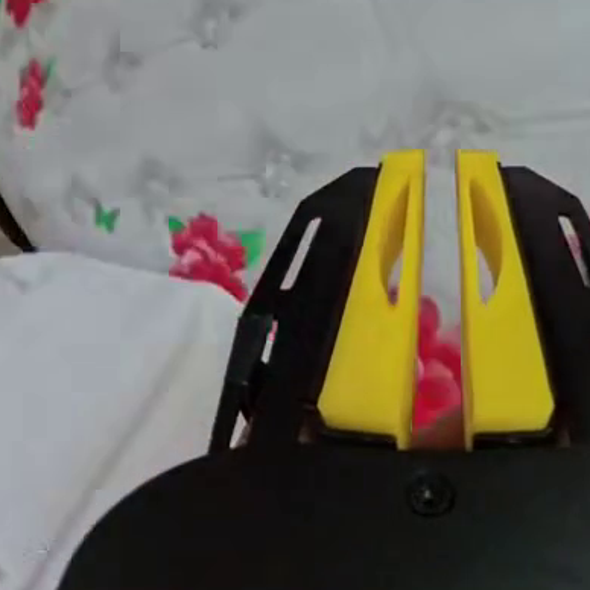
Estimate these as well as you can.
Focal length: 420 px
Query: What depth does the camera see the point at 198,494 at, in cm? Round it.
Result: about 6 cm
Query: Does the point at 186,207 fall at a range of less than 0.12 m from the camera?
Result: no
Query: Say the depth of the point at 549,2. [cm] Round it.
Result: about 15 cm
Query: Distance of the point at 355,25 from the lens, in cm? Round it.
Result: about 20 cm
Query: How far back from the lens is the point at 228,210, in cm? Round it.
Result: about 27 cm
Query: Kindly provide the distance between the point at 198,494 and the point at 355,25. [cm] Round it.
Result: about 23 cm
